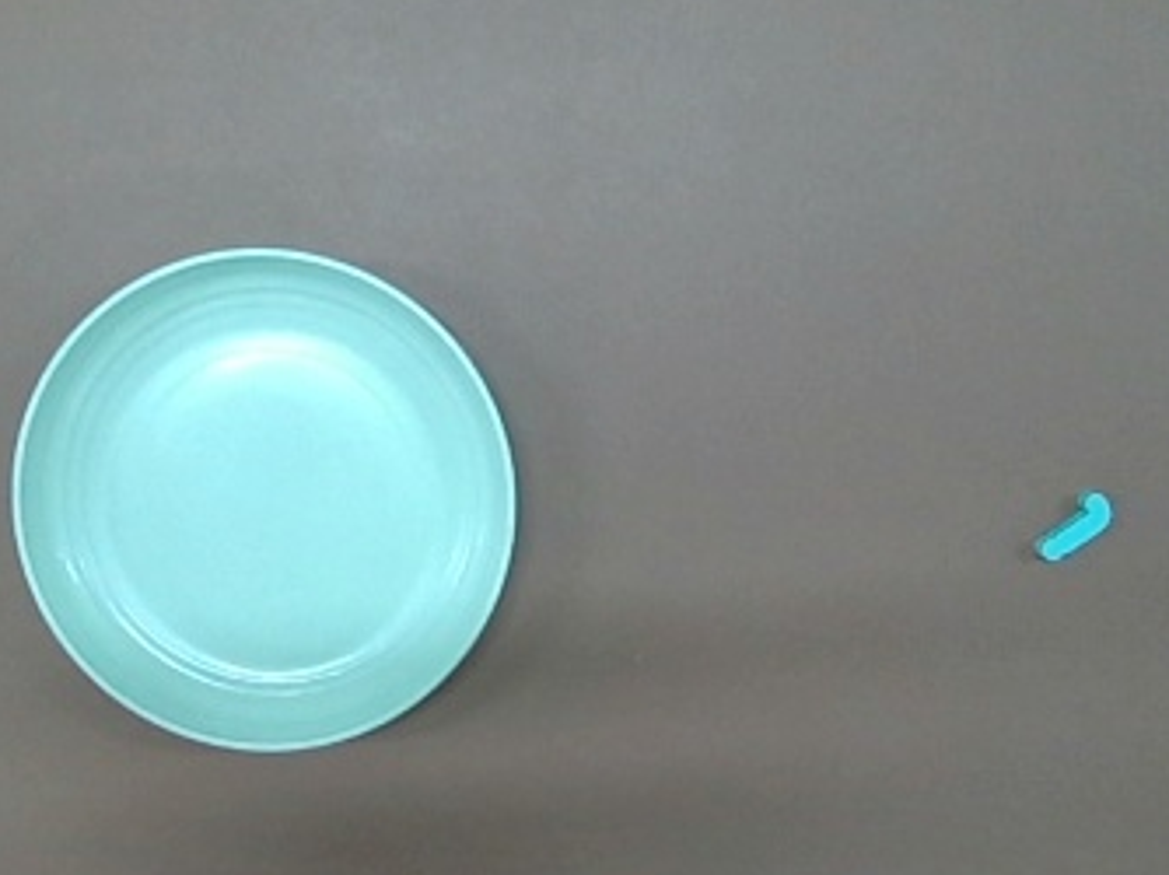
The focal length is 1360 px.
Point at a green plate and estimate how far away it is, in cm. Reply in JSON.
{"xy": [264, 502], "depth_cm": 54.7}
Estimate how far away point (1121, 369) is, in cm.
53.9
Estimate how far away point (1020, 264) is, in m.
0.533
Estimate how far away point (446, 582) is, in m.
0.545
